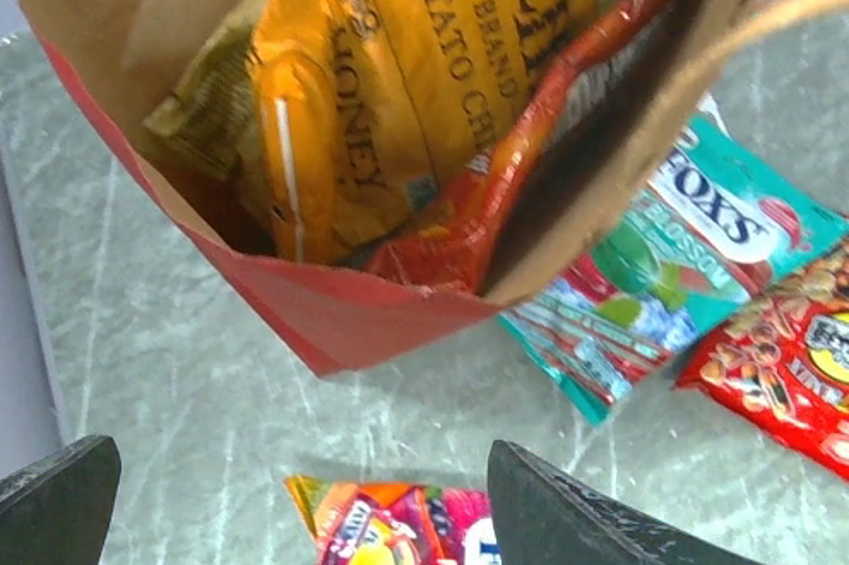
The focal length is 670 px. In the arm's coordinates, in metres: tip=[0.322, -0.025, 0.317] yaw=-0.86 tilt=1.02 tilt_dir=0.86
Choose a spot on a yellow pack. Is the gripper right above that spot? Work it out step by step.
Yellow pack: at (394, 67)
Spot straight below the gripper: (450, 461)
Gap right in the picture: about -0.012 m
Gap up in the picture: about 0.205 m
Picture right, in the arm's axes = (cos(yaw), sin(yaw)) = (cos(-0.86), sin(-0.86)) = (0.652, -0.758)
Picture up, in the arm's axes = (-sin(yaw), cos(yaw)) = (0.758, 0.652)
Move = gap right * picture right + gap up * picture up = -0.012 * (0.652, -0.758) + 0.205 * (0.758, 0.652) = (0.148, 0.143) m
New position = tip + move = (0.322, -0.025) + (0.148, 0.143) = (0.470, 0.118) m
Distance to move = sqrt(0.148^2 + 0.143^2) = 0.206 m
Lined up (within 0.02 m)? 0.206 >= 0.02, so no
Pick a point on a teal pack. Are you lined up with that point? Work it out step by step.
Teal pack: at (714, 230)
Spot straight below the gripper: (450, 461)
Gap right in the picture: about 0.158 m
Gap up in the picture: about 0.131 m
Picture right, in the arm's axes = (cos(yaw), sin(yaw)) = (cos(-0.86), sin(-0.86)) = (0.652, -0.758)
Picture up, in the arm's axes = (-sin(yaw), cos(yaw)) = (0.758, 0.652)
Move = gap right * picture right + gap up * picture up = 0.158 * (0.652, -0.758) + 0.131 * (0.758, 0.652) = (0.202, -0.034) m
New position = tip + move = (0.322, -0.025) + (0.202, -0.034) = (0.524, -0.059) m
Distance to move = sqrt(0.202^2 + (-0.034)^2) = 0.205 m
Lined up (within 0.02 m)? 0.205 >= 0.02, so no
